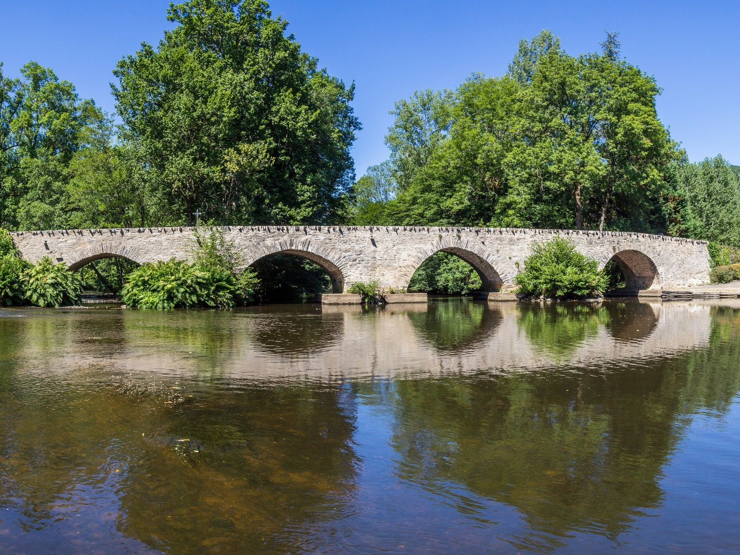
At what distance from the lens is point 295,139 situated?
36400 millimetres

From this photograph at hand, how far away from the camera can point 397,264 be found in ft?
117

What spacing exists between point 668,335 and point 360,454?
47.7ft

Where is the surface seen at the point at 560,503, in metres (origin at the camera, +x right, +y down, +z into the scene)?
(1.43, 1.73, 5.94)

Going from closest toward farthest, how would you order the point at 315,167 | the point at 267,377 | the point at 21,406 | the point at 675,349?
the point at 21,406 < the point at 267,377 < the point at 675,349 < the point at 315,167

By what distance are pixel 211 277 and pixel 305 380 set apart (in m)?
21.3

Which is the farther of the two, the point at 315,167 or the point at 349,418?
the point at 315,167

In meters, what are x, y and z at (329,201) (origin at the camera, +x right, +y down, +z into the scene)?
(-2.33, -4.28, 41.54)

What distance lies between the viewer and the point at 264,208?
3681 cm

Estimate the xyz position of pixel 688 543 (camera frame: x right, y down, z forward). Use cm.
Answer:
(206, 176, 525)

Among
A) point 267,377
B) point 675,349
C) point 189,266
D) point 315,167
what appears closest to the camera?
point 267,377

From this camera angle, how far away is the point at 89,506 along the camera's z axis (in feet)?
17.2

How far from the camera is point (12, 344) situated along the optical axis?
1506 centimetres

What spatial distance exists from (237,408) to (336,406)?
1250mm

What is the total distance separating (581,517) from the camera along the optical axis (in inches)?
223

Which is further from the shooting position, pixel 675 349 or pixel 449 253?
pixel 449 253

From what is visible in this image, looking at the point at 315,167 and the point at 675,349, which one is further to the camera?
the point at 315,167

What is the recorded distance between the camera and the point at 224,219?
36.4 m

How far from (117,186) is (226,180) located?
808cm

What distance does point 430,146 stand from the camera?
2052 inches

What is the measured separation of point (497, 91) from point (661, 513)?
135ft

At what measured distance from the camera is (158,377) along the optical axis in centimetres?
1107

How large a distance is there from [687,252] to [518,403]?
37.5 meters
